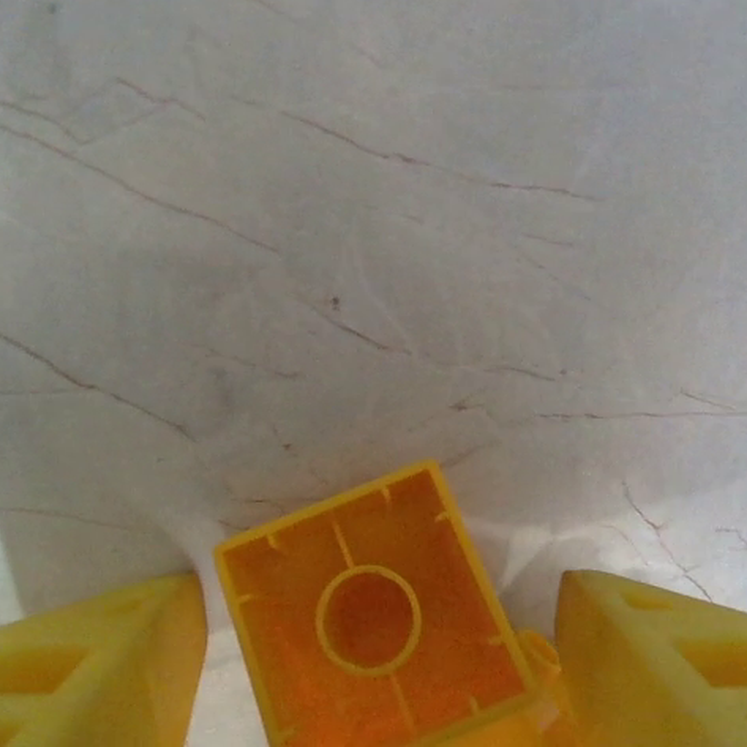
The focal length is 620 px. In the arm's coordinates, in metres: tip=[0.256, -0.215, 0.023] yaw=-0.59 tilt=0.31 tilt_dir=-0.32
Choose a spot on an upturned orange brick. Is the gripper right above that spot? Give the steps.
Upturned orange brick: pixel (375, 613)
Where the gripper would land: (378, 604)
Offset right in the image ≈ -0.002 m
Offset up in the image ≈ 0.003 m
Image right, in the arm's axes = (cos(yaw), sin(yaw)) = (cos(-0.59), sin(-0.59)) = (0.831, -0.556)
Image up, in the arm's axes = (-sin(yaw), cos(yaw)) = (0.556, 0.831)
Move = offset right × image right + offset up × image up = -0.002 × (0.831, -0.556) + 0.003 × (0.556, 0.831) = (0.000, 0.004) m
Goal = tip + move = (0.256, -0.215) + (0.000, 0.004) = (0.256, -0.211) m
Length of the move = √(0.000² + 0.004²) = 0.004 m
Lined up (within 0.02 m)? 0.004 < 0.02, so yes
